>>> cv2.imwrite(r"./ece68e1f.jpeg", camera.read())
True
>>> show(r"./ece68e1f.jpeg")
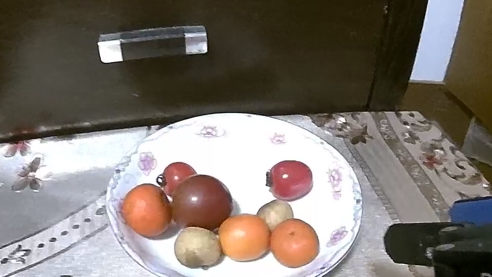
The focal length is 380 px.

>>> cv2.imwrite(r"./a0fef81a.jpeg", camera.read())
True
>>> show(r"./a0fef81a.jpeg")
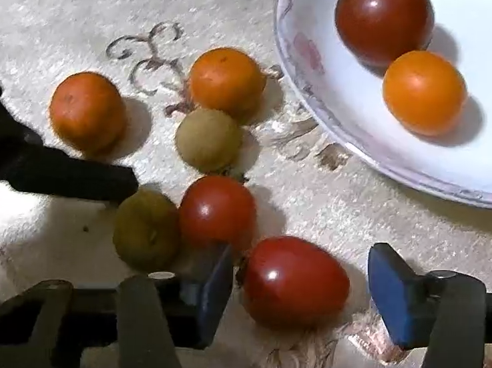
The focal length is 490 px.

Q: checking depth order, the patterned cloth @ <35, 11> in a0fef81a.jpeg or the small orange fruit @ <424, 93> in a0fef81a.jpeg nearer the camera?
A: The small orange fruit
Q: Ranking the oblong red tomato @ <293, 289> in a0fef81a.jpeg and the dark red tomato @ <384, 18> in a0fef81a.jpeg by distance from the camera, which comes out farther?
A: The dark red tomato
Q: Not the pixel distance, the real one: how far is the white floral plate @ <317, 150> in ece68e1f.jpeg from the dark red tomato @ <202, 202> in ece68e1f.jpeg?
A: 114 mm
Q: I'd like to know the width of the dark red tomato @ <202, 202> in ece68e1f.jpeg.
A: 41 mm
